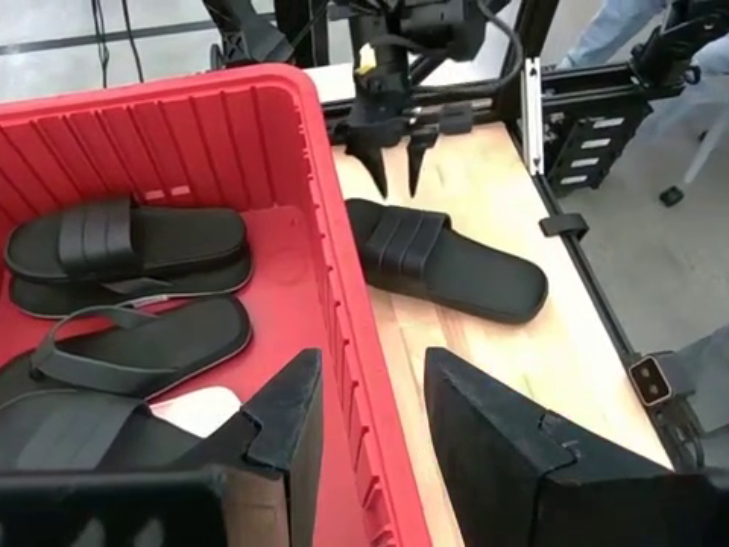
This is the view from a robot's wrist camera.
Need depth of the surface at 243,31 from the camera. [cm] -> about 57.7 centimetres
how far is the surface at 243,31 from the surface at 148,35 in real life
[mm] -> about 2051 millimetres
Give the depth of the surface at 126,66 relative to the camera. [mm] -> about 2092 millimetres
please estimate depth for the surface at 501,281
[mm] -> about 581 millimetres
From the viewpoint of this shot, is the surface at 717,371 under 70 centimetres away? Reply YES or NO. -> YES
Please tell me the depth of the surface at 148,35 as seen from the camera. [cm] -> about 223.7 centimetres
